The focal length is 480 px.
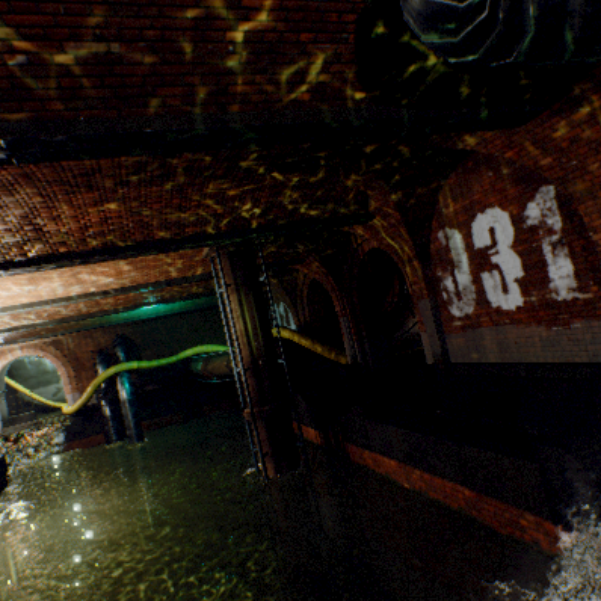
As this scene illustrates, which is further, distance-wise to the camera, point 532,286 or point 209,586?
point 209,586

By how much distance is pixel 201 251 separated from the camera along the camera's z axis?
12.8 meters

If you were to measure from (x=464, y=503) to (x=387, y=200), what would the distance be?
19.2 feet

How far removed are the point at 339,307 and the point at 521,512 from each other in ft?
33.5

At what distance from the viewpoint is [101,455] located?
24637 millimetres

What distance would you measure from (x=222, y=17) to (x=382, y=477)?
29.3 feet

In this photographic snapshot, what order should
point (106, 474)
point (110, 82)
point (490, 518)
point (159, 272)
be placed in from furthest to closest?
point (106, 474), point (159, 272), point (490, 518), point (110, 82)

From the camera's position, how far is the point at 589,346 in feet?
24.0

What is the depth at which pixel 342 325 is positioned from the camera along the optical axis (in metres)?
16.1

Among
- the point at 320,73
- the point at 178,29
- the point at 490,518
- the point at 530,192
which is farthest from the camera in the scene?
the point at 530,192

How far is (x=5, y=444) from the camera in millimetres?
23687

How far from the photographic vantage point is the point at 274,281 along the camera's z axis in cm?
1960

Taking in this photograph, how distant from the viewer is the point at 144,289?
46.2 ft

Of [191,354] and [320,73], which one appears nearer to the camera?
[320,73]

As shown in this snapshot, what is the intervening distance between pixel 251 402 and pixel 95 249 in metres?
5.10

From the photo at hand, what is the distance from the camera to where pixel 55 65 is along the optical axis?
376 cm

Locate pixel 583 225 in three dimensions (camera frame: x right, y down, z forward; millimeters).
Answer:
(4304, -1128, 7024)

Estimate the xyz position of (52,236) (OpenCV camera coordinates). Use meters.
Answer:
(-3.99, -1.04, 8.17)

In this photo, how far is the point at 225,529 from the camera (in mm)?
20132

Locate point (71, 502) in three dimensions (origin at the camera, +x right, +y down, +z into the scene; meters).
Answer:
(-10.88, 9.72, 24.03)

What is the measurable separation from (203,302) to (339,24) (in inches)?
819

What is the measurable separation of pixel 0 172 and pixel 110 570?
18.2 metres
